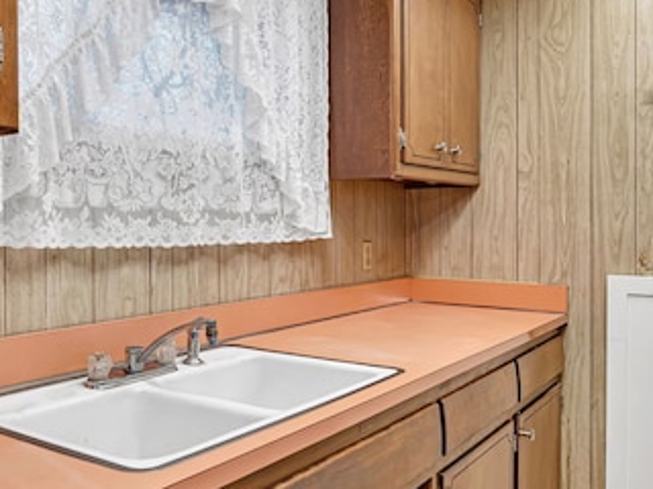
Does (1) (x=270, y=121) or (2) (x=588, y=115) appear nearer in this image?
(1) (x=270, y=121)

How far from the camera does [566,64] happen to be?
8.76 feet

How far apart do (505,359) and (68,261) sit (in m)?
1.30

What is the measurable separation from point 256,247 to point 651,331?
4.73 ft

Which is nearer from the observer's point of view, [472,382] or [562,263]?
[472,382]

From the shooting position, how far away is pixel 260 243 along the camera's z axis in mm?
2100

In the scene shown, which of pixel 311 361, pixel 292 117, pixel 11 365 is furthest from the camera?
pixel 292 117

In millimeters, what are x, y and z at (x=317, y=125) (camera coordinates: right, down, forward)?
(-37, -393, 2230)

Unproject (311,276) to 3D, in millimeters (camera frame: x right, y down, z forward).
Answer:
(-61, 107, 2372)

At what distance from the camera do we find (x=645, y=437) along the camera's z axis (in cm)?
255

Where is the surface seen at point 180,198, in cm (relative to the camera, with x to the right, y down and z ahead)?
(-38, -12, 174)

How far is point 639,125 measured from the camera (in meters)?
2.55

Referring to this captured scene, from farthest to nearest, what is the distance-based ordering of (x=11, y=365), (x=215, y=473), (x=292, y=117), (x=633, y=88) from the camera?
(x=633, y=88)
(x=292, y=117)
(x=11, y=365)
(x=215, y=473)

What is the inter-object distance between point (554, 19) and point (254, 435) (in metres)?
2.20

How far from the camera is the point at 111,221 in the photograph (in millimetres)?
1556

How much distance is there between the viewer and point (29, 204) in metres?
1.37

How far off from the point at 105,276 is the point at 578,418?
1.90m

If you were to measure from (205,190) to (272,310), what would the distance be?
1.64 ft

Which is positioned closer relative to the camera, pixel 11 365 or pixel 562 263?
pixel 11 365

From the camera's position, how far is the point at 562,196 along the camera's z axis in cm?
269

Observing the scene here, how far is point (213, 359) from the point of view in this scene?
1.73 m

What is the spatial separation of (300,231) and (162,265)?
55 centimetres

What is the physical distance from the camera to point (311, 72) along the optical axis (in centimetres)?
221
